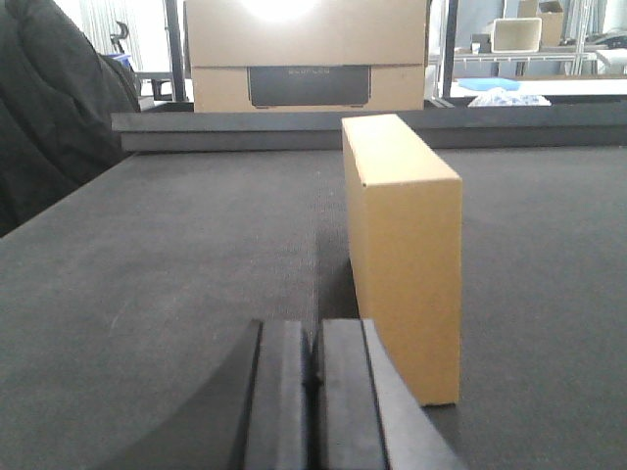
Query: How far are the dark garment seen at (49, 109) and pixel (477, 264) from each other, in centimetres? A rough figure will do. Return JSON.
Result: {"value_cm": 99}
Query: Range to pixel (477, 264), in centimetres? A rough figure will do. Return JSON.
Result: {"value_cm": 51}
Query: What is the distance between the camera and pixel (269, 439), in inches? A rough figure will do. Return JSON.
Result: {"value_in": 3}
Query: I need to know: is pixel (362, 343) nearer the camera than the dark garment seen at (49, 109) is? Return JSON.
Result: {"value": true}
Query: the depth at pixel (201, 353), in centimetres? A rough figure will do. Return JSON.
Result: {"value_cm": 38}
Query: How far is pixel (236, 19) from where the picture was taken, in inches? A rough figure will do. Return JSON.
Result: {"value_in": 37}
